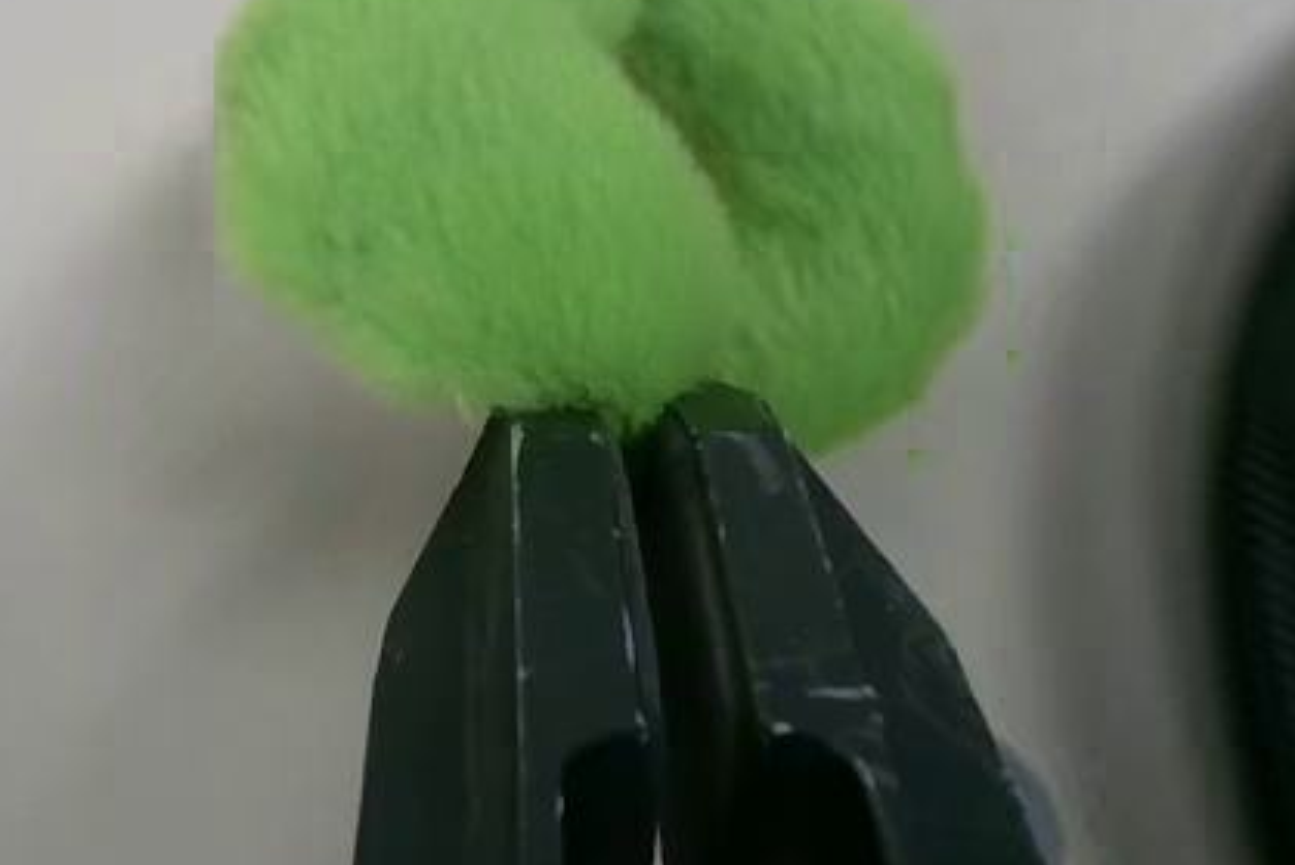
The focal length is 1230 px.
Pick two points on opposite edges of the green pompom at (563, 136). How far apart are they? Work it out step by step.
True size ~ 6.5 cm
Edge pixels: (217, 99), (975, 182)
Apparent size = sqrt((975 - 217)**2 + (182 - 99)**2) = 763 px
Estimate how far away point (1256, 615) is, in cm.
11.1
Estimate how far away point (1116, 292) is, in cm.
13.0
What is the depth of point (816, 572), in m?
0.070
